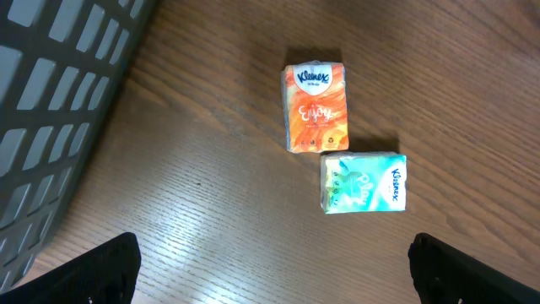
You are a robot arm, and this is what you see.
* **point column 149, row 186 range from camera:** 0.25 meters.
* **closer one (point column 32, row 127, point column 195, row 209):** Point column 32, row 127.
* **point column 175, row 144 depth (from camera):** 0.25 meters.
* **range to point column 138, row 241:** 0.26 meters.
